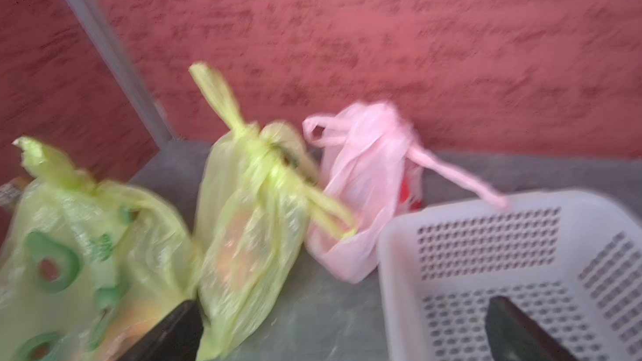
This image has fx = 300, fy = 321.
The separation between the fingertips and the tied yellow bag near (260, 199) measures 26.8 cm.
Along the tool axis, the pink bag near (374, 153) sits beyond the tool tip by 26.8 cm.
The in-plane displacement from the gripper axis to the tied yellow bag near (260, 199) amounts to 9.4 cm to the left and 11.8 cm down.
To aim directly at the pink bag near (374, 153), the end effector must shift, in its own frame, down.
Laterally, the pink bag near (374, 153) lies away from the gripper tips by 4.2 cm to the right.
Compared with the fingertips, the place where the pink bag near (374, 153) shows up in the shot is higher.
